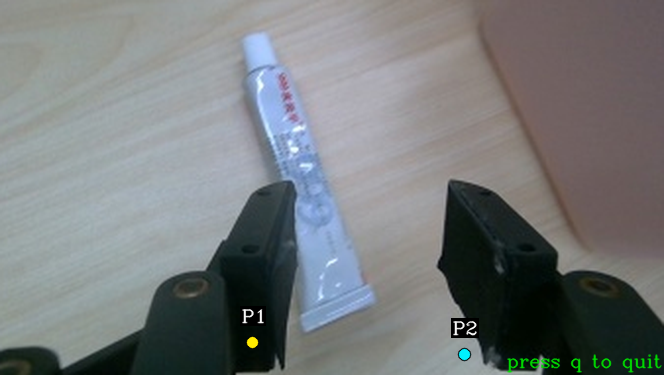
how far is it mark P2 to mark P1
about 0.150 m
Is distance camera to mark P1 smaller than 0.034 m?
nope
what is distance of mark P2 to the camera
about 0.197 m
